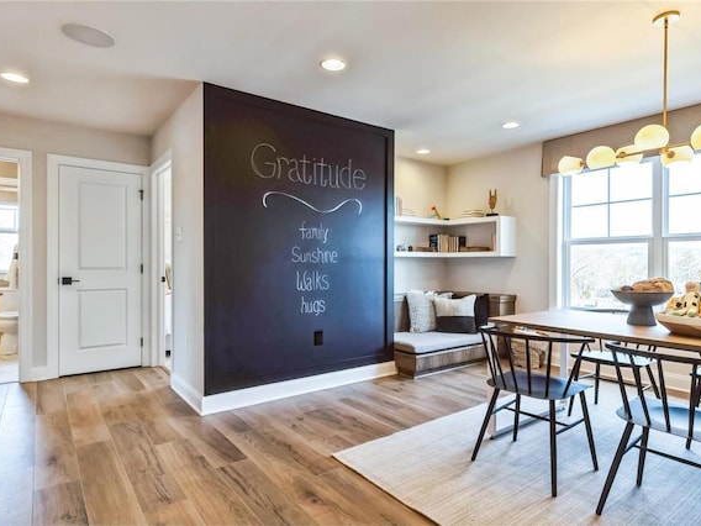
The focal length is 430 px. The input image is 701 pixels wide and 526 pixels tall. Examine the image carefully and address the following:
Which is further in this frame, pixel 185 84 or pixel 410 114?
pixel 410 114

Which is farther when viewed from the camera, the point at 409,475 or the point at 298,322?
the point at 298,322

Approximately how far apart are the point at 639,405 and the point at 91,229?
4.68 meters

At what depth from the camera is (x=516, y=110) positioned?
12.0 ft

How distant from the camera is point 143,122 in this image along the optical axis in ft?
13.3

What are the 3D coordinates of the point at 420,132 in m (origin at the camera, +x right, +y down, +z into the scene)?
(0.71, -1.32, 4.33)

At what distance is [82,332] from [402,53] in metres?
3.91

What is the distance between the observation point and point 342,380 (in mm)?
3849

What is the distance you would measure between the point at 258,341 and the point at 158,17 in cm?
223

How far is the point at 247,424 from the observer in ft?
9.67

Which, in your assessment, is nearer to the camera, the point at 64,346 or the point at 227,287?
the point at 227,287

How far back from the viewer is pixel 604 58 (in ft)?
8.80

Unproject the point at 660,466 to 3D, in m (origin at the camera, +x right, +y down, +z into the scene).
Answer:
(1.68, 1.10, 2.27)

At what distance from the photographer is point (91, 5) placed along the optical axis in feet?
7.17

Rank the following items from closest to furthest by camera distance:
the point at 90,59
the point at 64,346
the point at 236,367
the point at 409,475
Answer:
1. the point at 409,475
2. the point at 90,59
3. the point at 236,367
4. the point at 64,346

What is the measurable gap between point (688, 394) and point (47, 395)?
5.30 metres

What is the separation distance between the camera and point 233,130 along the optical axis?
3.28 meters

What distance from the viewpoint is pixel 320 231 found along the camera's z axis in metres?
3.75

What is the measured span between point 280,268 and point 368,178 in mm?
1271

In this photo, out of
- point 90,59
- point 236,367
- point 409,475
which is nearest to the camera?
point 409,475

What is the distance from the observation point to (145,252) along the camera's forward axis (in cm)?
458

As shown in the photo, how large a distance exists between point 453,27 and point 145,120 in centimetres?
295

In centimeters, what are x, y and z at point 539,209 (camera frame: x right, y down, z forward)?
(211, -60, 469)
